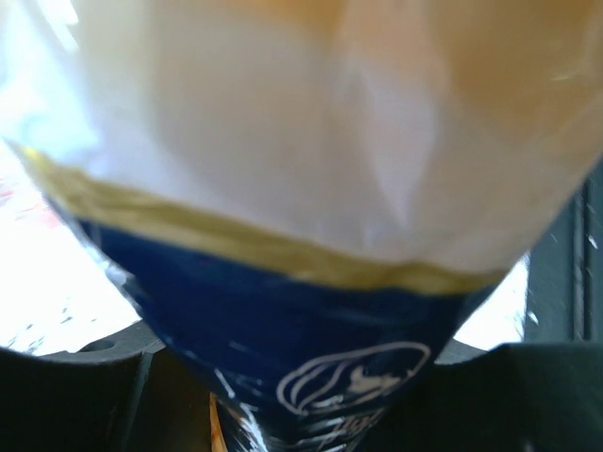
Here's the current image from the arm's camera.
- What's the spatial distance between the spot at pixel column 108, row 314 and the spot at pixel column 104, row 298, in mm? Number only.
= 13
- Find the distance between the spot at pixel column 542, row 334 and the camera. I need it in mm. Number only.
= 226
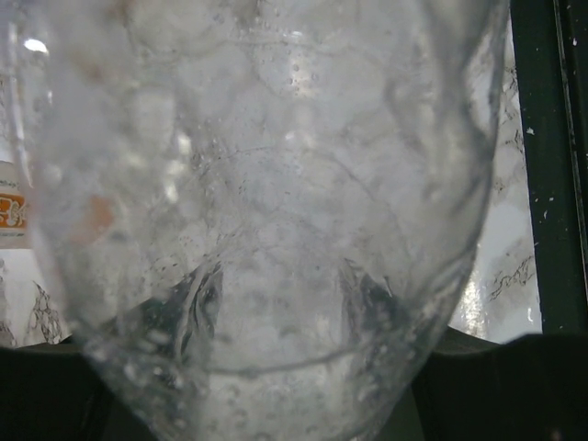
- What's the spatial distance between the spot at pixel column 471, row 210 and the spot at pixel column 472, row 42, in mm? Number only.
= 130
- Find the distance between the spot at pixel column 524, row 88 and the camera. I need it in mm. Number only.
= 259
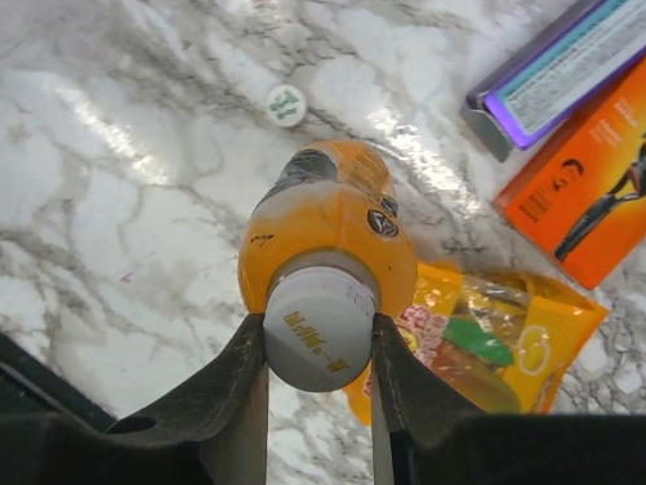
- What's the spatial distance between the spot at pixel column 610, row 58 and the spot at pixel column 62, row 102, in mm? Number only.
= 379
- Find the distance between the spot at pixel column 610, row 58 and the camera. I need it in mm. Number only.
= 322
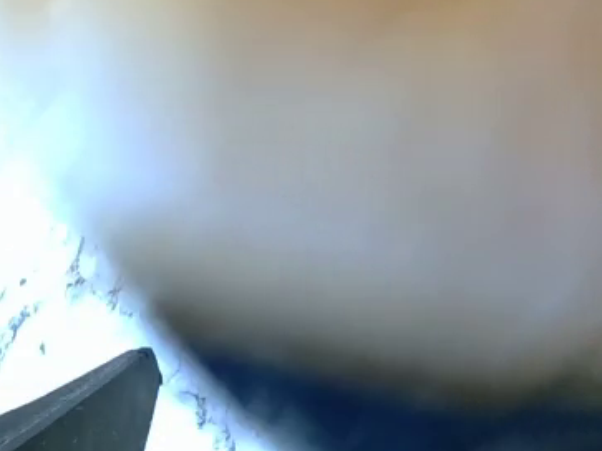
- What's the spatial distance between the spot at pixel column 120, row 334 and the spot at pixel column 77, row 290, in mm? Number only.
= 32
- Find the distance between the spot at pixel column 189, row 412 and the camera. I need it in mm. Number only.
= 288
